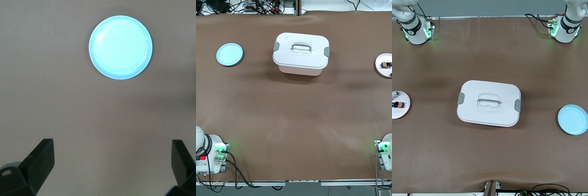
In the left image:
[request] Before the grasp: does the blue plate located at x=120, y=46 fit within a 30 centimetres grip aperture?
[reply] yes
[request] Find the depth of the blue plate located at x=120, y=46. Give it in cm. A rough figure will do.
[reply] 60 centimetres
